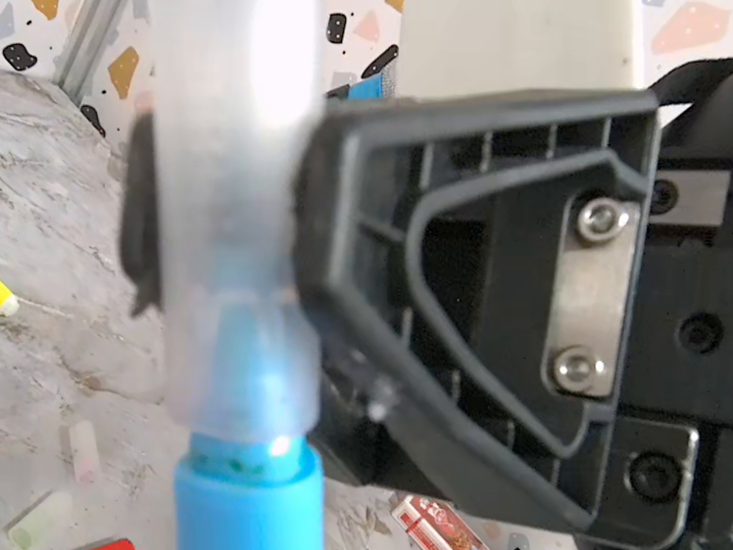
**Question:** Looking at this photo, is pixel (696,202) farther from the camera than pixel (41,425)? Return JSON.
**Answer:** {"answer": false}

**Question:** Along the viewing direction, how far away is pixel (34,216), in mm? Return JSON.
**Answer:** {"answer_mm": 530}

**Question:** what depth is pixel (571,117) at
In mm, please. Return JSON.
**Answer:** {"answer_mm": 96}

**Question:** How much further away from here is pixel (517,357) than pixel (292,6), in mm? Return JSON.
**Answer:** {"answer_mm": 51}

